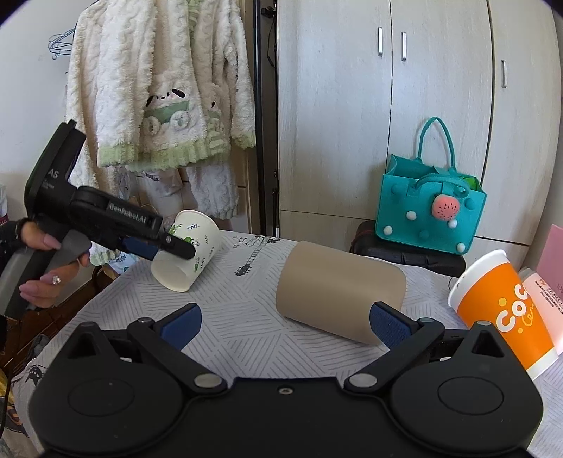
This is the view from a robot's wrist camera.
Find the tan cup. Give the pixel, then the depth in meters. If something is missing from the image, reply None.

(338,292), 0.206m

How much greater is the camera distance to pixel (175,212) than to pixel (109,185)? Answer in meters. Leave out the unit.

0.556

